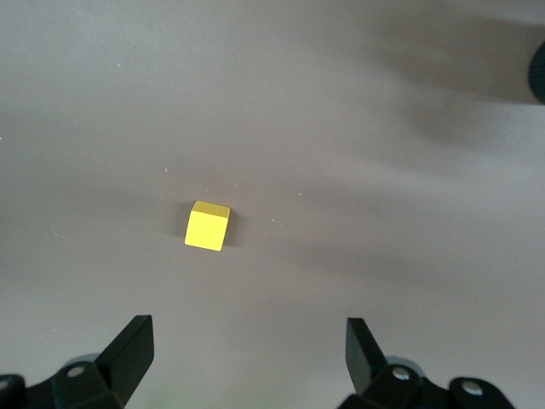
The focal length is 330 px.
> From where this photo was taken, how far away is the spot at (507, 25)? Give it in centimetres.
41.9
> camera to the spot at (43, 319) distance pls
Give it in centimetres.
52.4
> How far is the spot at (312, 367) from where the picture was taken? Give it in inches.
22.5
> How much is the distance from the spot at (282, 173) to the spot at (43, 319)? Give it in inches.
17.6
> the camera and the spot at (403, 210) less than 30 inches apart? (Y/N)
Y
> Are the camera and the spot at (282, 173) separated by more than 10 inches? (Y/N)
Y
